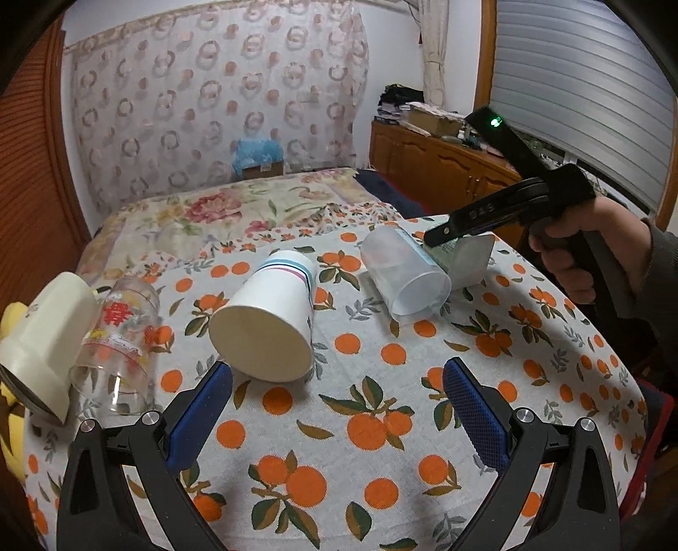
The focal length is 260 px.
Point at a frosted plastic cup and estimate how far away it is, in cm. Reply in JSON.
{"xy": [413, 276], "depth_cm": 19.3}
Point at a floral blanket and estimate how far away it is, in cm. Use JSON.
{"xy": [177, 224], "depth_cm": 87.3}
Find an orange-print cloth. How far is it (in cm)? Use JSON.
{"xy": [354, 456], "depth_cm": 13.9}
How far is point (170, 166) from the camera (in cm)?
147.5
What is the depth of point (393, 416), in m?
0.162
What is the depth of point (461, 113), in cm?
150.0
